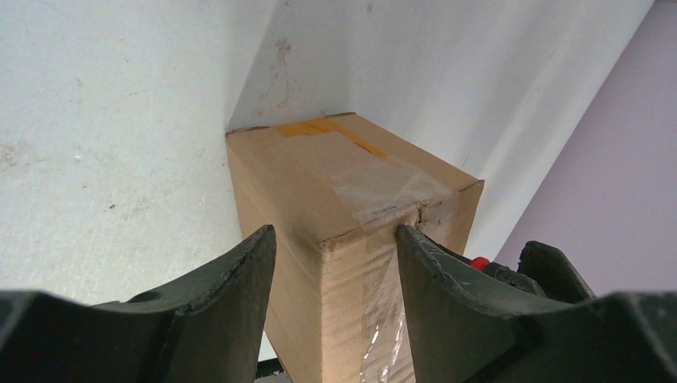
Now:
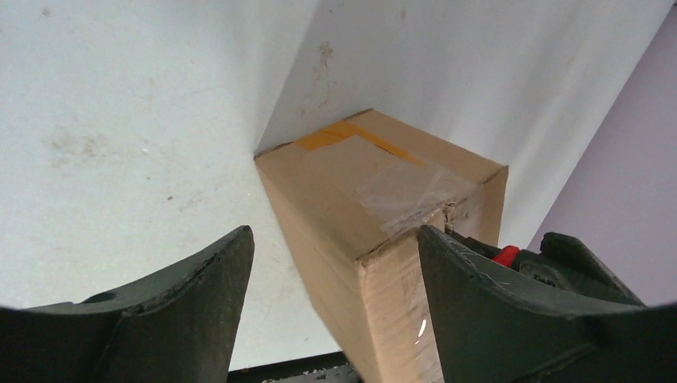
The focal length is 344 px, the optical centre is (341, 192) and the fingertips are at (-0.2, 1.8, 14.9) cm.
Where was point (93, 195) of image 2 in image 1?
[18, 206]
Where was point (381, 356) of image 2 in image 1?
[327, 363]
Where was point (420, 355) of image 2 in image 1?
[365, 371]
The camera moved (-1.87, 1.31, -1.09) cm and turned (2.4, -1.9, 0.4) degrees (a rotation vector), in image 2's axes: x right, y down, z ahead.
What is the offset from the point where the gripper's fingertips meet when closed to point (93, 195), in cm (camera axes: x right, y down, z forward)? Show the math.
Same point in image 1: (18, 206)
Lens distortion: small
With the camera's turn undone = (18, 206) rotated by (-2.4, 1.9, -0.4) degrees = (38, 222)
Disparity in x = 38 - 93 = -55 px
Pixels from centre = 38 - 341 = -303 px
Depth = (focal length · move right - pixels from centre · move ahead) / disparity = (344 · (-1.87) - (-303) · (-1.09)) / (-55) = (-643.28 - 330.27) / (-55) = -973.55 / (-55) = 17.7 cm
Right of the camera = (x - centre x) · depth / focal length = (93 - 341) · 17.7 / 344 = -12.8 cm
Down from the camera = (y - centre y) · depth / focal length = (195 - 192) · 17.7 / 344 = 0.2 cm
Offset = (right, down, depth) - fingertips = (-12.8, 0.2, 17.7) - (-0.2, 1.8, 14.9) = (-12.6, -1.6, 2.8) cm
Is that point where the fingertips would close? no
